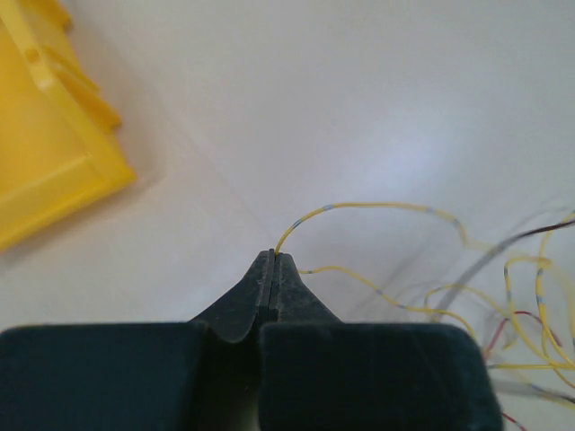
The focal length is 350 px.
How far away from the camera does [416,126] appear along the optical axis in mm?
235

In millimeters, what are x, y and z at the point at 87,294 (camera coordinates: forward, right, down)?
(231, -134, 49)

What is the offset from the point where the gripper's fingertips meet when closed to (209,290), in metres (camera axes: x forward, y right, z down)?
(0.078, -0.046, 0.029)

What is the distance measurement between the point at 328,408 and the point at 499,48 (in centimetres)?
28.6

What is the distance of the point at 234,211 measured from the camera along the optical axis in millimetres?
234

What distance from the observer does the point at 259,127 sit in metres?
0.241

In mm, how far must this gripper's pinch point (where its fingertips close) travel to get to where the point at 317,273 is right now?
81

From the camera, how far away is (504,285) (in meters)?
0.217

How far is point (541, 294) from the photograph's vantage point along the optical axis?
21.6 cm

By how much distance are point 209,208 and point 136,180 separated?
0.056 m

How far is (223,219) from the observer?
233mm

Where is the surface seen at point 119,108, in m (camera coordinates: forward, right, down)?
(0.249, -0.122, -0.080)

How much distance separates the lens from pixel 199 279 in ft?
0.750

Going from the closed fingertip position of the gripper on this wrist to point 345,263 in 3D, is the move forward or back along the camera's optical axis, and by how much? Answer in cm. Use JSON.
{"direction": "forward", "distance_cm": 7.5}

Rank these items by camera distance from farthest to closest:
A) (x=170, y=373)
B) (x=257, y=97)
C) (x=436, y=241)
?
(x=257, y=97)
(x=436, y=241)
(x=170, y=373)

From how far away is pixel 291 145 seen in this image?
0.780ft

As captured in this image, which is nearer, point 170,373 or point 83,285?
point 170,373

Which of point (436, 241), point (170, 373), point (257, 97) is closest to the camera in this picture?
point (170, 373)

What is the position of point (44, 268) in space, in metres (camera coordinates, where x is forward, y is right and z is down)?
(0.235, -0.166, 0.033)

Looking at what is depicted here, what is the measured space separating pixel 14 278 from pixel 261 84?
214 millimetres

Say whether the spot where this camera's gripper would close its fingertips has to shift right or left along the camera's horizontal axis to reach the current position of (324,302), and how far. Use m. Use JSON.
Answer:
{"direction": "right", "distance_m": 0.028}

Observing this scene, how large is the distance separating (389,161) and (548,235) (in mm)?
110

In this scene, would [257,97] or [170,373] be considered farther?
[257,97]

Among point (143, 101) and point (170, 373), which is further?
point (143, 101)

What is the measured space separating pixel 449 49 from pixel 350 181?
0.117 m

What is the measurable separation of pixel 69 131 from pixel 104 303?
0.123m

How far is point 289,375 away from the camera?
31 mm
